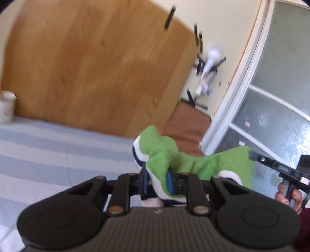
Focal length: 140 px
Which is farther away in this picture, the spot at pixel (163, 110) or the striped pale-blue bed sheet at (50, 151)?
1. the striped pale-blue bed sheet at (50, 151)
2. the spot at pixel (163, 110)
2
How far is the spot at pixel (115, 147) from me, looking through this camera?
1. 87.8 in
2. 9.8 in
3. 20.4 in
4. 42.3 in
3
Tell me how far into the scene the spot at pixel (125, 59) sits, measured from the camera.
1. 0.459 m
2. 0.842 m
1
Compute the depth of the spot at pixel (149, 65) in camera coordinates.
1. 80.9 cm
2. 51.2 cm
2
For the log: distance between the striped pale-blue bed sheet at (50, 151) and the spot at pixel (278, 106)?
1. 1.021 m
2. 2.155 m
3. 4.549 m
1
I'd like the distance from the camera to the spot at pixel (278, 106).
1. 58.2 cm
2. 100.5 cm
1
